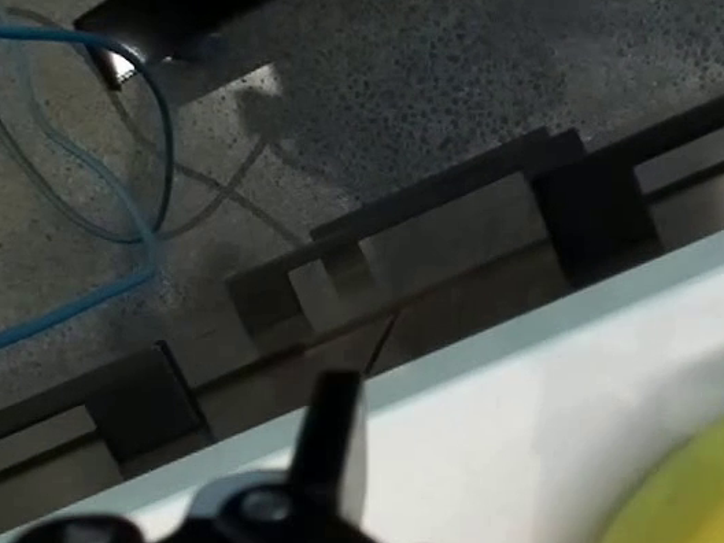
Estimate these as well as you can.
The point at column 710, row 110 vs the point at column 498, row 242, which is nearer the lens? point at column 710, row 110
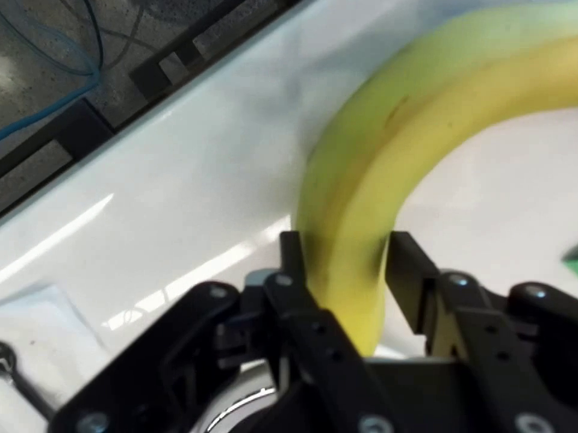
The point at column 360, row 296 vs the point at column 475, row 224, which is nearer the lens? point at column 360, row 296
